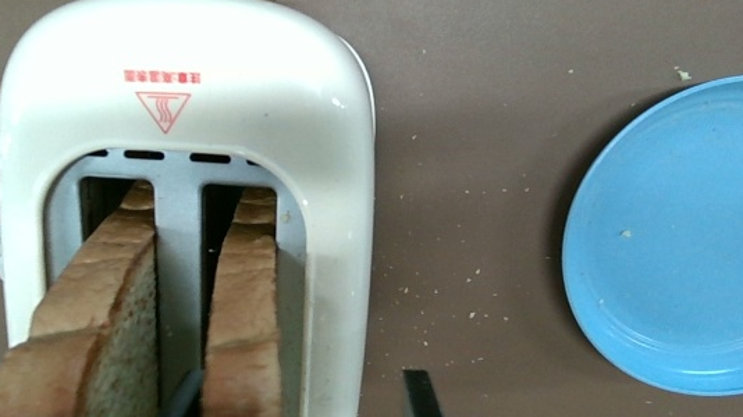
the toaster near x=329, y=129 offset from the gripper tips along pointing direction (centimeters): 1.4
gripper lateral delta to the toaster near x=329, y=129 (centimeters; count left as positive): -0.6
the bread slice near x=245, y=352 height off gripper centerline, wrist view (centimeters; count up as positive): 2.7
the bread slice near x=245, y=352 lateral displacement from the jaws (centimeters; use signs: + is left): 1.3
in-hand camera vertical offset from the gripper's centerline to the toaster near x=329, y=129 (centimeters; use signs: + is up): 8.1
